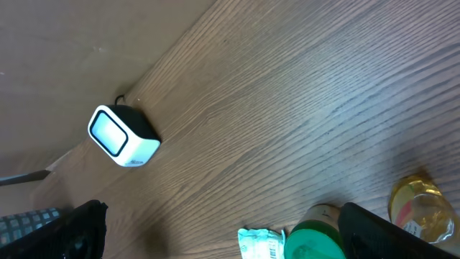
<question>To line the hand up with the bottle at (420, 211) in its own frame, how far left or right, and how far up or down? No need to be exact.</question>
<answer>right: 17 centimeters / down: 8 centimeters</answer>
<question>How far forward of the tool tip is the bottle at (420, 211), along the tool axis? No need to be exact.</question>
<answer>8 centimeters</answer>
